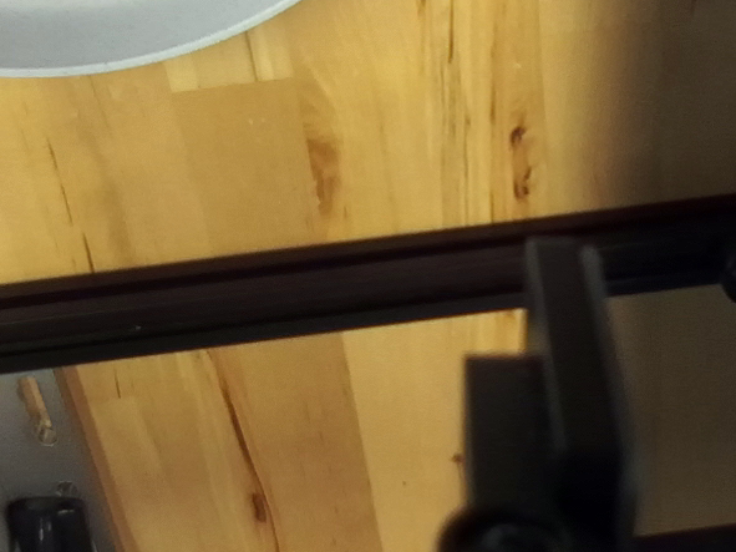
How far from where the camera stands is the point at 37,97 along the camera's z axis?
378 mm

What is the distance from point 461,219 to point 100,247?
0.364 feet

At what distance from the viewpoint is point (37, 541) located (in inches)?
18.22

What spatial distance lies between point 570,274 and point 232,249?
286 millimetres

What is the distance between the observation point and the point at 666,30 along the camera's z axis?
37.5cm

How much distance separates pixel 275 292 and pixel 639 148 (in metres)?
0.12

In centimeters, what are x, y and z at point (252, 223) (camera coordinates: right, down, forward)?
(-3.5, -1.6, 40.5)

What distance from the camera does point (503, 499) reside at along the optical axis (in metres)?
0.11

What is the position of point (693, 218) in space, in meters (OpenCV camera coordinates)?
(0.101, -0.018, 0.405)

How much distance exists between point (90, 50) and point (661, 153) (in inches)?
6.68

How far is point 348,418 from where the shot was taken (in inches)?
17.95

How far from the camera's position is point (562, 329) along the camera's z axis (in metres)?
0.12

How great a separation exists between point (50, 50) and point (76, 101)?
0.084 feet

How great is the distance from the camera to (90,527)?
47.5 cm

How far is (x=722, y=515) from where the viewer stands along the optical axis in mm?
489

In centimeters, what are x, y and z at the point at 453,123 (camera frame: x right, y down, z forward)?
(2.6, -4.5, 39.0)

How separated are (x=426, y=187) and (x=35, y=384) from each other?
0.14 meters

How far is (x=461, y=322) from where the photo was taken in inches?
17.00
